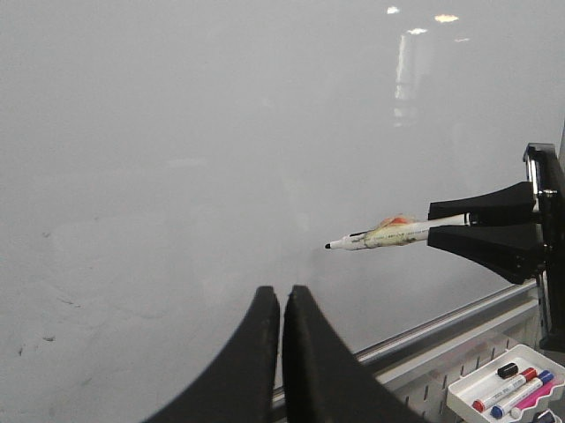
Report the depth value at the point at column 470, row 205. -> Roughly 12.5 in.
Tell which is farther away: the point at column 509, row 345 or the point at column 100, row 241. -> The point at column 509, row 345 is farther.
From the camera's point of view, which is nearer: the point at column 493, row 229 or the point at column 380, row 255? -> Should be the point at column 493, row 229.
please estimate depth for the point at column 29, row 221 -> About 10.8 in from the camera.
what is distance of the point at column 48, row 75 to the camera -> Roughly 10.4 in from the viewpoint.
